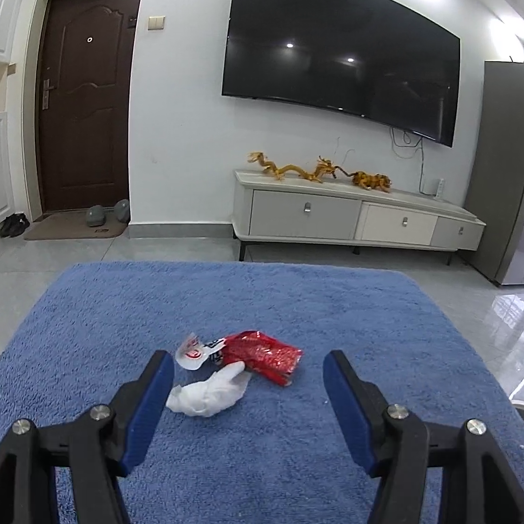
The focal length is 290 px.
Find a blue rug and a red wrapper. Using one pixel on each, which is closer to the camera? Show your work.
Blue rug: at (259, 487), depth: about 16.7 cm
Red wrapper: at (275, 360), depth: about 25.4 cm
Compare the depths: 16.7 < 25.4
Answer: blue rug
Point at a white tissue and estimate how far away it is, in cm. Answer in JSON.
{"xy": [204, 398], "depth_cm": 20.5}
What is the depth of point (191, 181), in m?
1.503
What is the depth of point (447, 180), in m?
1.701
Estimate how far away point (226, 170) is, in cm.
149.3
